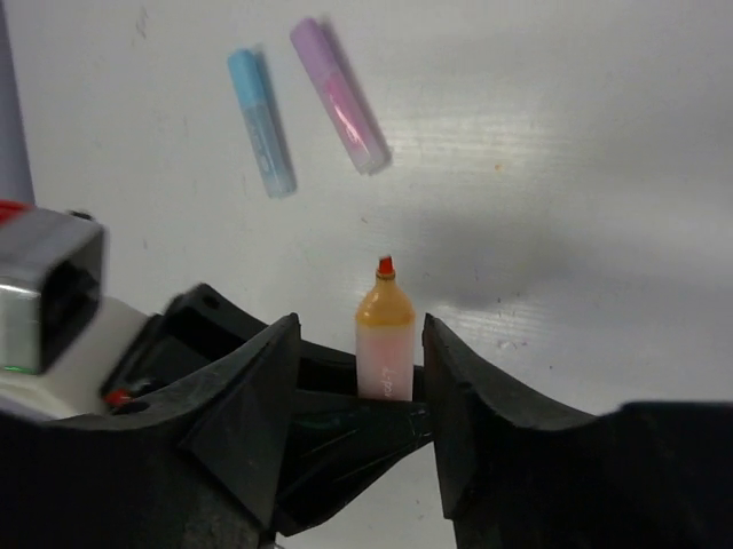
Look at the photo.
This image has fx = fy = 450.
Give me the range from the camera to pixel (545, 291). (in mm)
291 mm

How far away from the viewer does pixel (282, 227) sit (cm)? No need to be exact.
39 cm

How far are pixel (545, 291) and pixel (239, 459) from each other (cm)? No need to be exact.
25 cm

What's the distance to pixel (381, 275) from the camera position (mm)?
166 mm

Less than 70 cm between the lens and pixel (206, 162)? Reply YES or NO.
YES

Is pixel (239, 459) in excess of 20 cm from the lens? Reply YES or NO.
NO

